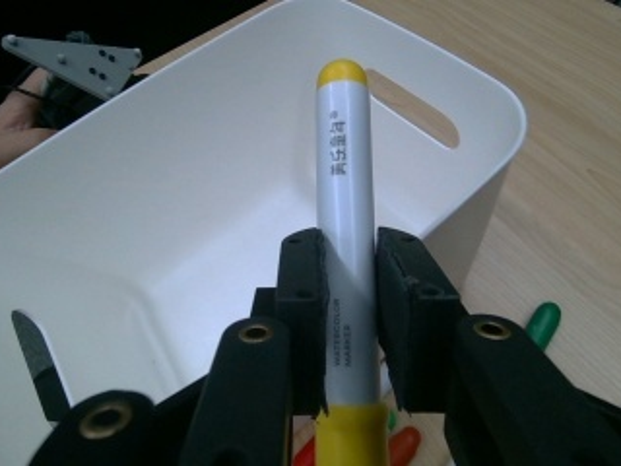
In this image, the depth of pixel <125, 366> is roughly 287mm.
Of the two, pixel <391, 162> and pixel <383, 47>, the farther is pixel <391, 162>.
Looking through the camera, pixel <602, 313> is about 273mm away.
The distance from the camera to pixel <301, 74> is 305mm.
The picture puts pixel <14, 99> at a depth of 313mm.
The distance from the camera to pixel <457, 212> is 169mm.
